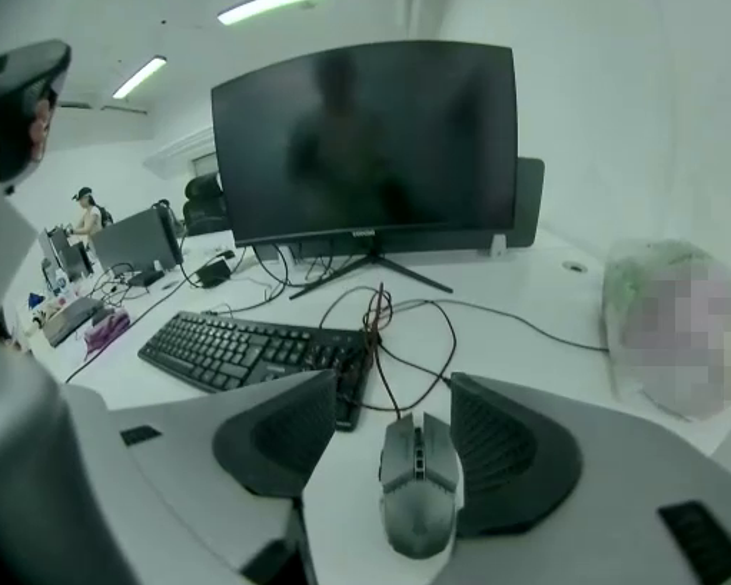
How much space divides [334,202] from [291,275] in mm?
255

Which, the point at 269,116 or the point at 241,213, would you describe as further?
the point at 241,213

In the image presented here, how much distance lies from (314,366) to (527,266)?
1.710ft

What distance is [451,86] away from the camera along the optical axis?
0.26 m

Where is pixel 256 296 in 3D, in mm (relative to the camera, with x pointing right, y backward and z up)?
(-258, -495, -13)

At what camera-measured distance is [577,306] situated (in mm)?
299

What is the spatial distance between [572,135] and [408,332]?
0.88m

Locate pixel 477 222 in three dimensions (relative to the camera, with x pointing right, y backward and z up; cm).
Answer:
(22.1, -38.1, 13.9)

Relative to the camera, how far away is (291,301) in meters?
0.46

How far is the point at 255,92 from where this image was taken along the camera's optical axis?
30.3 centimetres

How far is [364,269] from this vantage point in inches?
21.03

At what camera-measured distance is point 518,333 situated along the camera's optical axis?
0.28 metres

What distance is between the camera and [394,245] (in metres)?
0.56

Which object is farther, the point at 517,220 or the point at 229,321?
the point at 517,220

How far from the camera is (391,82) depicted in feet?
0.90

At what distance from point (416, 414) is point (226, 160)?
0.56 metres

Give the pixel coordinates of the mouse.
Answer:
(419, 484)

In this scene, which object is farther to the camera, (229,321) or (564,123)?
(564,123)
